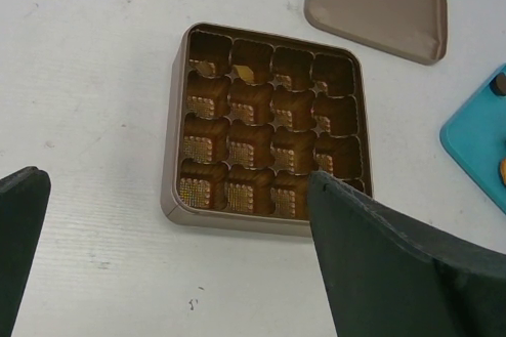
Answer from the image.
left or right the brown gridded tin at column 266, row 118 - Right.
